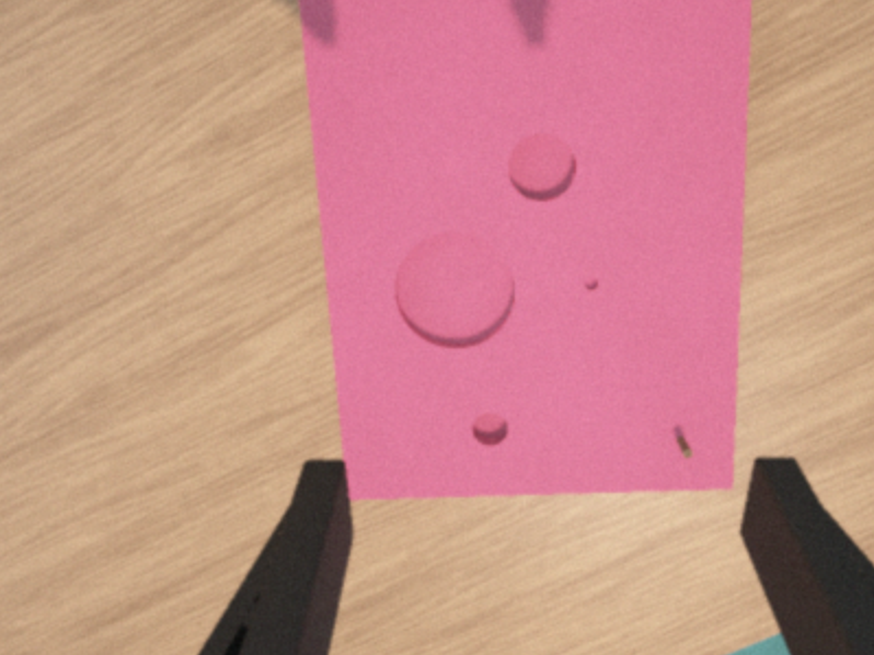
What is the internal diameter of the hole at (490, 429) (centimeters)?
1.6 centimeters
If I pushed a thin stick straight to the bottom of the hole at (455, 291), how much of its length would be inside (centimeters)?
0.6 centimeters
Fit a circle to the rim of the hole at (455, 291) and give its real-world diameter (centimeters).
5.1 centimeters
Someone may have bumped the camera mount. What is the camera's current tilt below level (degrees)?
71 deg
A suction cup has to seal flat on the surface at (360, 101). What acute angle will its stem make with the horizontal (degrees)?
90 deg
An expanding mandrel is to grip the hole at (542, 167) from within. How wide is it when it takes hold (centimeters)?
2.7 centimeters
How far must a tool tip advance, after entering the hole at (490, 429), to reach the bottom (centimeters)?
0.8 centimeters
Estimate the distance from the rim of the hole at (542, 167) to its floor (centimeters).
0.7 centimeters
